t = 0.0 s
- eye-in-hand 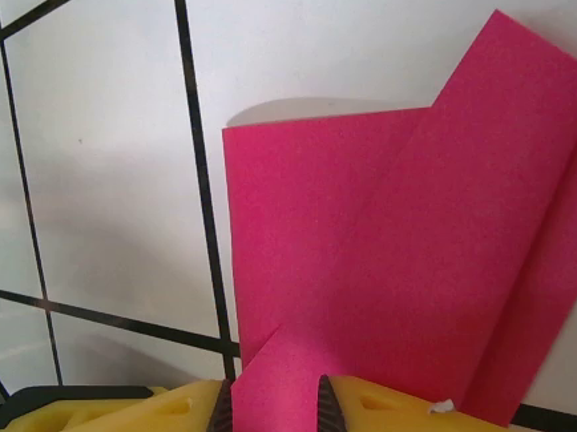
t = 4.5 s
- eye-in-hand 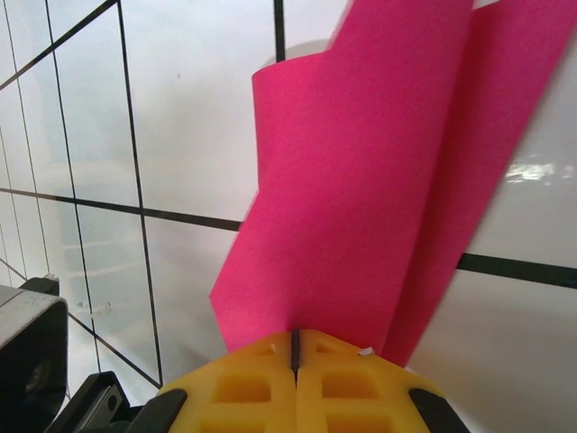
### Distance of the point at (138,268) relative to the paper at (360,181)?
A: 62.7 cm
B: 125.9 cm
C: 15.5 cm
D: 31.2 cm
C

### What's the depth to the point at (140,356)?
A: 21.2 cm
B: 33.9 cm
A

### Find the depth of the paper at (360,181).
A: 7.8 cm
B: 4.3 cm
A

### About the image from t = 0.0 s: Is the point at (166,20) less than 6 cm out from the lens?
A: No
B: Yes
A

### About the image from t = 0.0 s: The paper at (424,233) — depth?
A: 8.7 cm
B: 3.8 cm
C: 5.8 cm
A

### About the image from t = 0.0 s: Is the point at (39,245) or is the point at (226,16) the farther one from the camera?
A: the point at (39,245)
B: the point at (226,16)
A

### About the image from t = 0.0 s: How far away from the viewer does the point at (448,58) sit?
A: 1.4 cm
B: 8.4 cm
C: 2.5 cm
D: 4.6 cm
B

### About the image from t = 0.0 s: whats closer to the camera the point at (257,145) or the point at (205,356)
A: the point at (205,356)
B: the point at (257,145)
B

